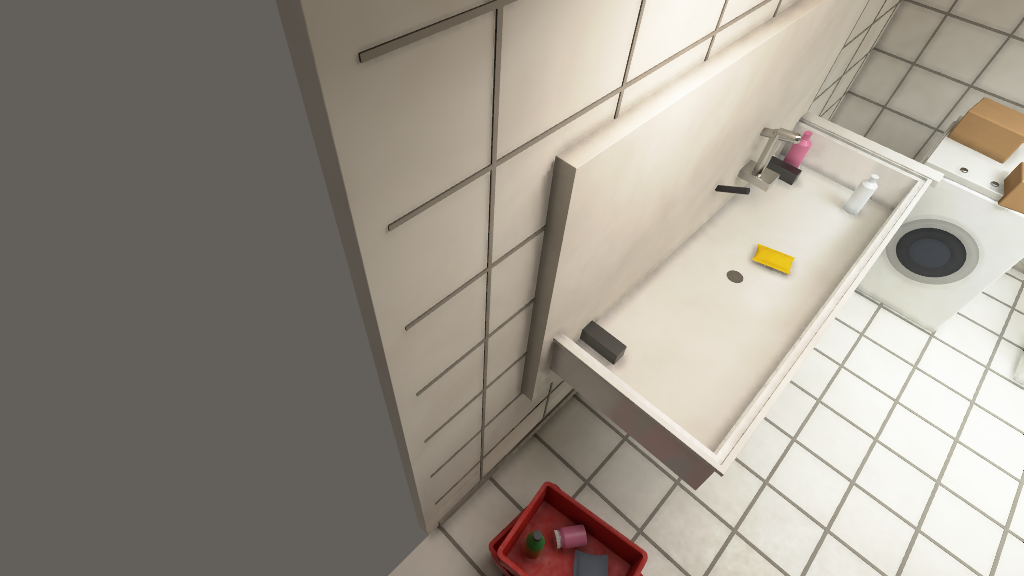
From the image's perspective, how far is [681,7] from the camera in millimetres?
1216

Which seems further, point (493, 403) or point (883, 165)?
point (883, 165)

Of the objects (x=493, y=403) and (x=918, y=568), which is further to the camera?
(x=918, y=568)

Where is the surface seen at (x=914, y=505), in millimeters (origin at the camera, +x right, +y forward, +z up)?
(1869, 2482, -1010)

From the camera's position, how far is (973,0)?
2.956m

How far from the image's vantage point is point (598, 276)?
5.657 feet

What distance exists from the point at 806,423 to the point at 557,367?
5.322 feet

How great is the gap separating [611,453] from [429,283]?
1771mm

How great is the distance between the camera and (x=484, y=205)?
108.8cm

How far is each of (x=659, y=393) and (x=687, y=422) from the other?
0.131 m

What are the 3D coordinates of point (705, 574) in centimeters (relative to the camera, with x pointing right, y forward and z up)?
(81.2, 224.3, -120.2)

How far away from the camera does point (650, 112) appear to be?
4.312 feet

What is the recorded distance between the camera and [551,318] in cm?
162.2

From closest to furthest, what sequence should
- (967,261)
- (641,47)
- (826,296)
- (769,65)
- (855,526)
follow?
(641,47) < (769,65) < (826,296) < (855,526) < (967,261)

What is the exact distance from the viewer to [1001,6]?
2.892m

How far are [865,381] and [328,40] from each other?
125.99 inches

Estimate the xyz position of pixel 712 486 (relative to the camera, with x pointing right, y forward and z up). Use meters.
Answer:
(0.931, 2.482, -0.922)

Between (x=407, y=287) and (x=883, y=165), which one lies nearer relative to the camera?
(x=407, y=287)

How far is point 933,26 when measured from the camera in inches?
123.39

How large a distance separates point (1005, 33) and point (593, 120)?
3212 mm

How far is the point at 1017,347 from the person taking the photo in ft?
10.161

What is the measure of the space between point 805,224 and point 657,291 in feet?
2.880

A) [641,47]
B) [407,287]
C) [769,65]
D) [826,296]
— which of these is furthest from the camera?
[826,296]
